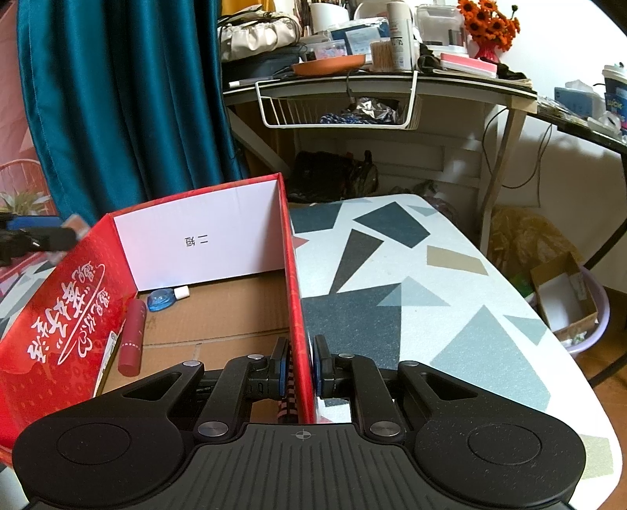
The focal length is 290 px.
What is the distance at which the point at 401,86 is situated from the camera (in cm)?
45.4

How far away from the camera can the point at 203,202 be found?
316 millimetres

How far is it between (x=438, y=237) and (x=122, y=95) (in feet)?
2.10

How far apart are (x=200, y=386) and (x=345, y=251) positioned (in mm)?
351

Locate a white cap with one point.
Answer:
(182,292)

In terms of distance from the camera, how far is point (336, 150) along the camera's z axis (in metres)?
1.11

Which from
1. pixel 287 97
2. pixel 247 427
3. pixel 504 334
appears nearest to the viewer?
pixel 247 427

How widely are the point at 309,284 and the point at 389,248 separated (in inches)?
5.20

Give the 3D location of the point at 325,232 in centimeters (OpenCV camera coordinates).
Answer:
(3.4, -6.7, 46.6)

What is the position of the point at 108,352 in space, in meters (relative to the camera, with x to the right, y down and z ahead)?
(-0.215, 0.086, 0.262)

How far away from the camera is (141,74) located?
1.323 feet

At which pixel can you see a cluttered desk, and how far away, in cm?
(450, 84), 37.9 cm

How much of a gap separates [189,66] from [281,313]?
56.2 centimetres

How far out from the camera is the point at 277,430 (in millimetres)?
57

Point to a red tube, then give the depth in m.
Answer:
(133, 337), 0.278 m

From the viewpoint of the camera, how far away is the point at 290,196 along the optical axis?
0.91 metres

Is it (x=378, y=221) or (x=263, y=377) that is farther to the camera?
(x=378, y=221)

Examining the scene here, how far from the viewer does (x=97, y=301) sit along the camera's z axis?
26.2 centimetres

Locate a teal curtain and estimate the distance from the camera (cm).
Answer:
(125, 98), 42.3 cm

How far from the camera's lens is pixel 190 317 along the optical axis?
1.054 feet

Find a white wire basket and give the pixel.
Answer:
(336,112)

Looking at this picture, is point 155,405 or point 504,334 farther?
point 504,334
